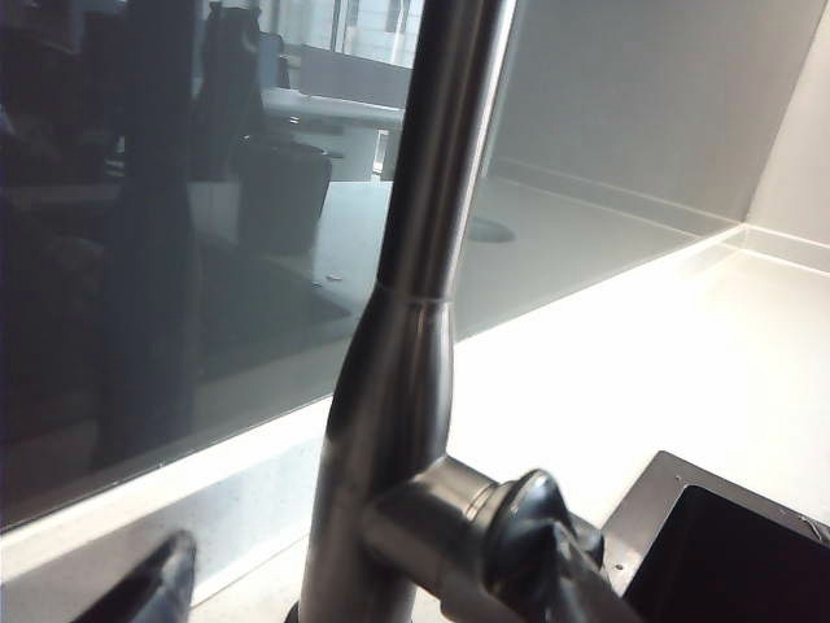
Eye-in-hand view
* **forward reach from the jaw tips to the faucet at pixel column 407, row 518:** 5.9 cm
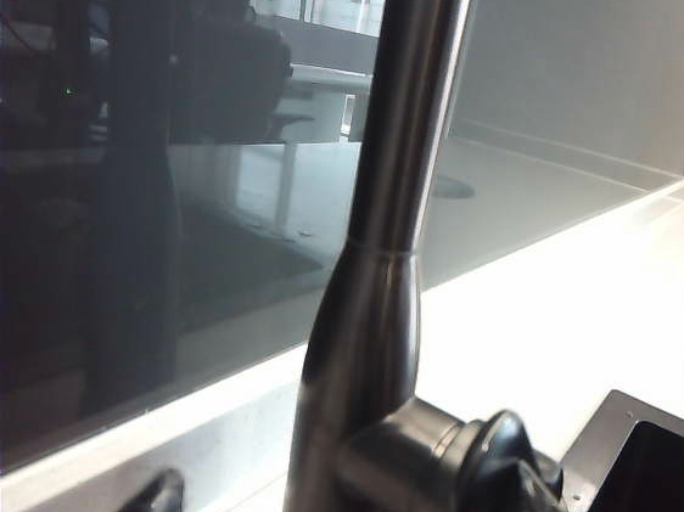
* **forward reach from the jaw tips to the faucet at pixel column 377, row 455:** 6.0 cm
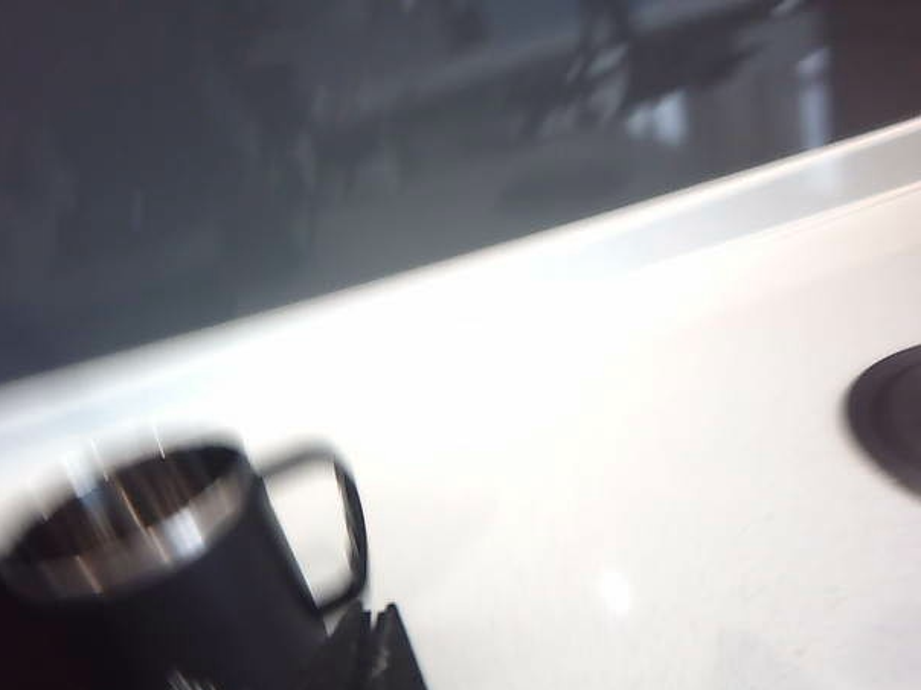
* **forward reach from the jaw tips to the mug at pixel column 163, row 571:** 6.7 cm
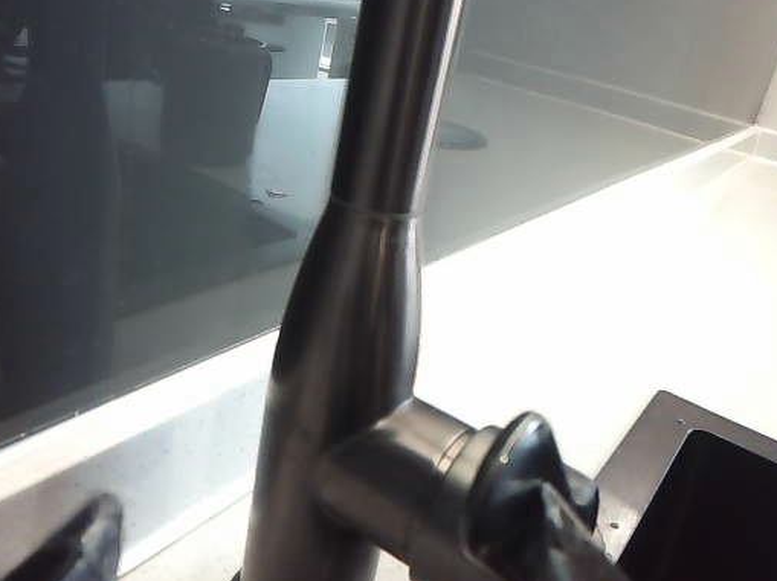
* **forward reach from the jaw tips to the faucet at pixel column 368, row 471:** 6.0 cm
